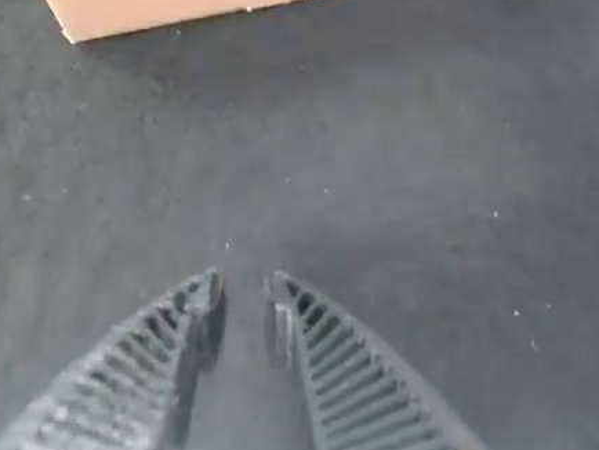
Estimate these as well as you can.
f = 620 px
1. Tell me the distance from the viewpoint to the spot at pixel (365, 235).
~17.9 centimetres
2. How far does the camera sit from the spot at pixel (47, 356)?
~16.8 centimetres
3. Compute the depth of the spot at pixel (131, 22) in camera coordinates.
~19.0 centimetres
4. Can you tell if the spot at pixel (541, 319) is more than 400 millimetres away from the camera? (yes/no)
no
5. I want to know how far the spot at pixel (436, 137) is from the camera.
~18.7 centimetres
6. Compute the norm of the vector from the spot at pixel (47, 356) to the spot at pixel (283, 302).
~8.2 centimetres
